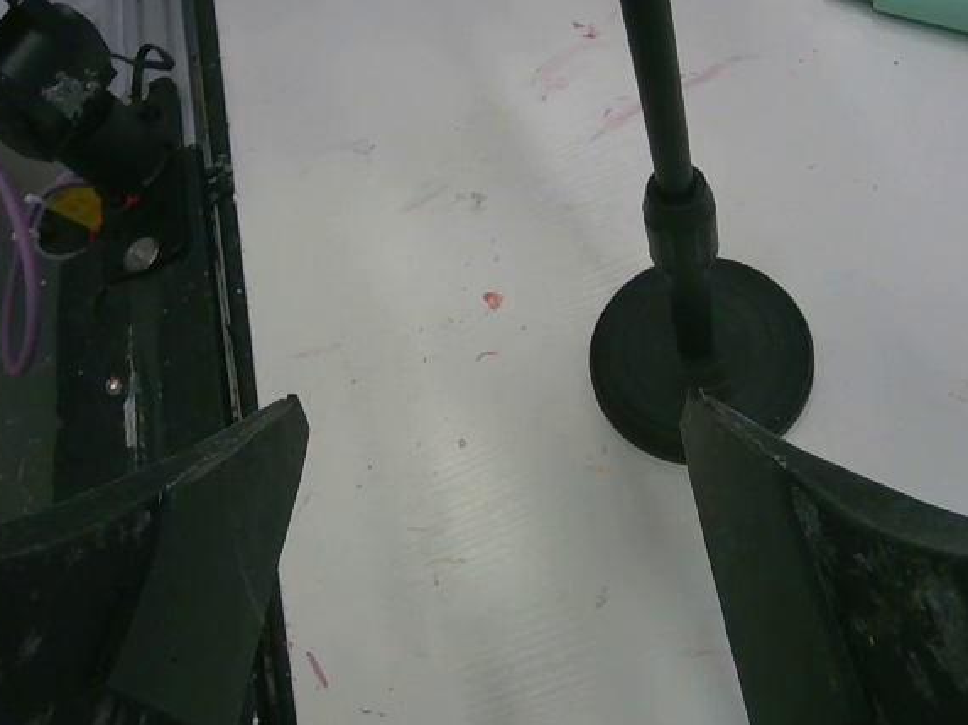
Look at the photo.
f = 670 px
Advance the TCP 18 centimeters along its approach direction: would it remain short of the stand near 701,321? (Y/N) N
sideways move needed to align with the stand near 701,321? right by 3.4 inches
